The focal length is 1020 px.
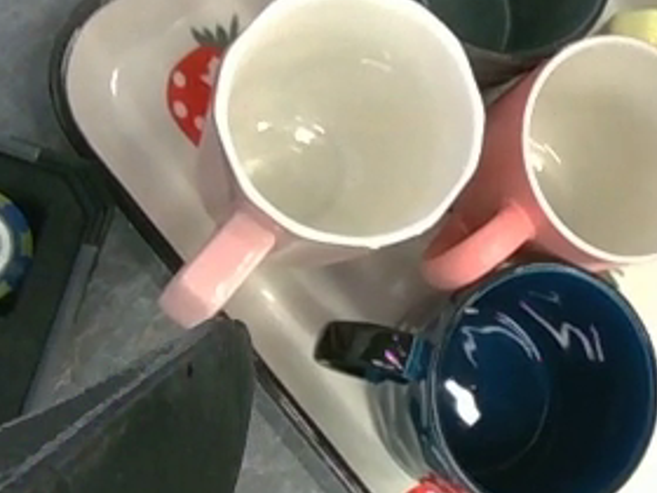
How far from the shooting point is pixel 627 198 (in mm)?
377

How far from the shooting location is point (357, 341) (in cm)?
34.8

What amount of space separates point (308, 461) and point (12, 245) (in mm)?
138

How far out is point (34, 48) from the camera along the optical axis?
411 mm

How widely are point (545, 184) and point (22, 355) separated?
0.652ft

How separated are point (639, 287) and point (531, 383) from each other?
0.246 feet

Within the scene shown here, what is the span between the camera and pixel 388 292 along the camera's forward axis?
1.397 feet

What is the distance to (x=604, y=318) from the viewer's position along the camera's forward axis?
1.214ft

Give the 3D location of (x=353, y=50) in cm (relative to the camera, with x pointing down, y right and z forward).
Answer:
(-6.6, 0.9, 34.4)

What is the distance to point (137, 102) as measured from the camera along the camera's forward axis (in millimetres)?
411

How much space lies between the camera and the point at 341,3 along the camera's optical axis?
319 millimetres

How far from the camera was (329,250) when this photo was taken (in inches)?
12.99

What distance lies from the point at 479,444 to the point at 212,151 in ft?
0.565

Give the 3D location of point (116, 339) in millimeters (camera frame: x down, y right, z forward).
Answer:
(34, -76, 405)

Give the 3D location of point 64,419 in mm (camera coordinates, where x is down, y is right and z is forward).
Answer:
(17, -26, 112)

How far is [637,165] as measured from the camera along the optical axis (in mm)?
376
